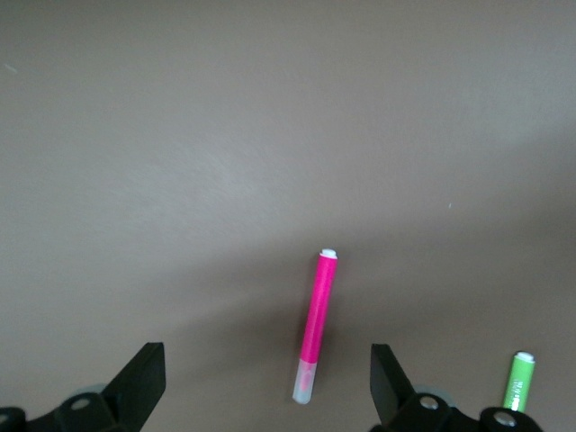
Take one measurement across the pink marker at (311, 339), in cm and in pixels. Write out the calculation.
Actual size: about 13.6 cm
Opposite edges: (299, 403), (329, 249)
Size in the image = sqrt((329 - 299)^2 + (403 - 249)^2) = 157 px
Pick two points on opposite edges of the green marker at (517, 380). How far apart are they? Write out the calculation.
Actual size: about 2.0 cm
Opposite edges: (508, 378), (530, 383)
Size in the image = sqrt((530 - 508)^2 + (383 - 378)^2) = 23 px
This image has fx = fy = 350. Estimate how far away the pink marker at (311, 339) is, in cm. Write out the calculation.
Distance = focal length * actual size / size in the image = 350 * 13.6 / 157 = 30.3 cm
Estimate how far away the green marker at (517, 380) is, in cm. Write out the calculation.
Distance = focal length * actual size / size in the image = 350 * 2.0 / 23 = 30.4 cm
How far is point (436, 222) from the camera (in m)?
0.32
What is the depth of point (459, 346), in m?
0.32
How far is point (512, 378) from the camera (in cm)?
32.3
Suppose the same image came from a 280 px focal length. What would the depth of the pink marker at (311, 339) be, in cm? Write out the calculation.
Distance = focal length * actual size / size in the image = 280 * 13.6 / 157 = 24.3 cm
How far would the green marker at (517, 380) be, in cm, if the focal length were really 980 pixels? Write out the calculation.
Distance = focal length * actual size / size in the image = 980 * 2.0 / 23 = 85.2 cm
